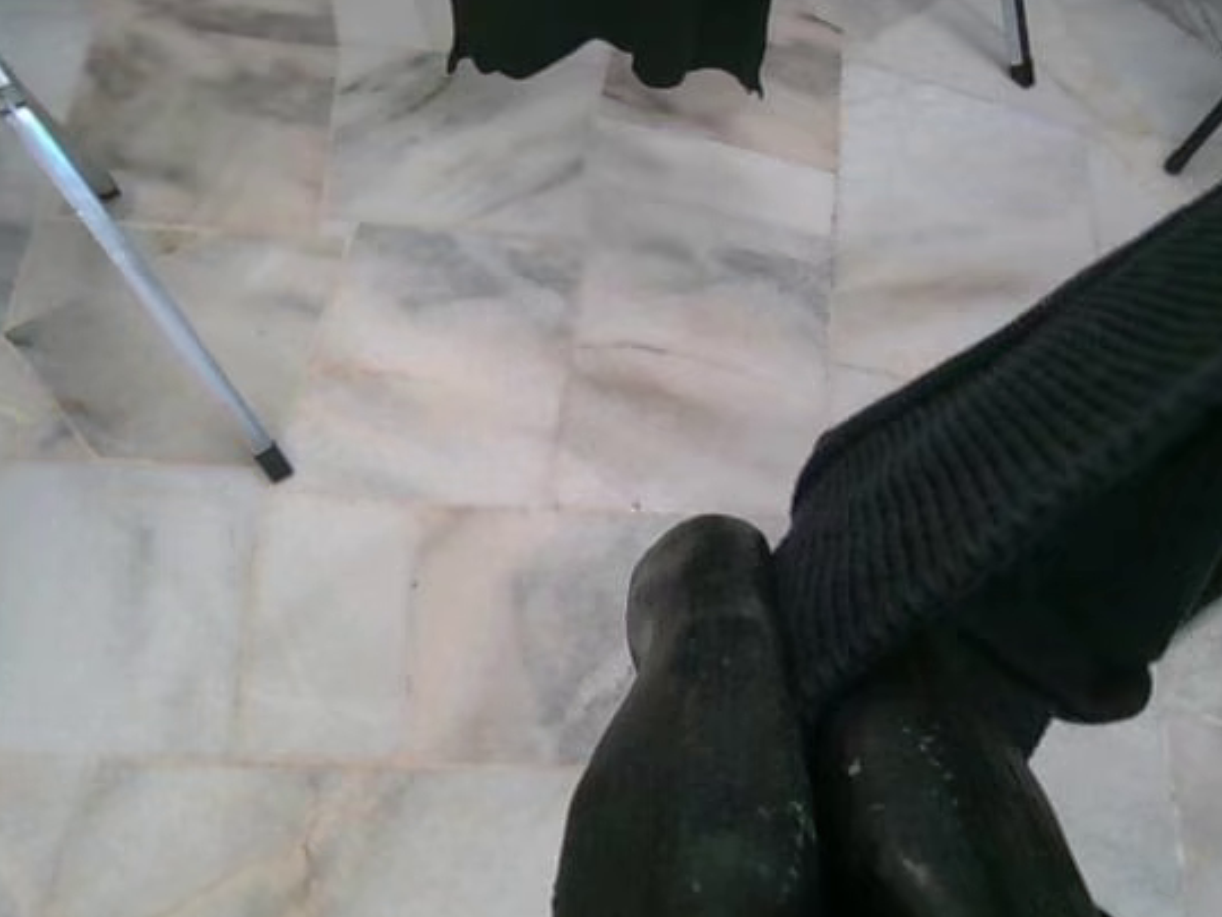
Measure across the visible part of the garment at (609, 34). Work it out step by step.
Physical span ≈ 31.9 cm
Endpoints: (456, 30), (764, 39)
Span in the image = √((764 - 456)² + (39 - 30)²) = 308 px
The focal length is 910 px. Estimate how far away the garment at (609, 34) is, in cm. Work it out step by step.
Depth = focal length · physical span / span in the image = 910 · 31.9 / 308 = 94.2 cm
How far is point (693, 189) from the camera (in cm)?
102.9
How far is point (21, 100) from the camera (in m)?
0.645
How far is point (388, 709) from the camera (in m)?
0.759
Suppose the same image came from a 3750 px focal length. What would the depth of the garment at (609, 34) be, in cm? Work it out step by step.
Depth = focal length · physical span / span in the image = 3750 · 31.9 / 308 = 388.4 cm
